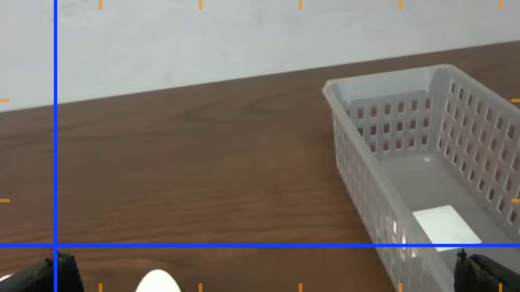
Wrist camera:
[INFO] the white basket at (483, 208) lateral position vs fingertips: right: 18.8 cm
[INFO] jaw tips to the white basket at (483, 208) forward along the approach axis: 20.7 cm
